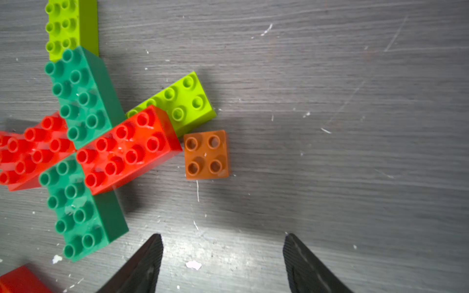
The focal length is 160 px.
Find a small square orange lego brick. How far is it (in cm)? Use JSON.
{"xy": [206, 145], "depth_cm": 11.8}
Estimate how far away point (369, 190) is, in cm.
11.6
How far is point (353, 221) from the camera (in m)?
0.117
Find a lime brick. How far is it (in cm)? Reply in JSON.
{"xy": [72, 25], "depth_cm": 14.1}
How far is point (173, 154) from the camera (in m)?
0.116
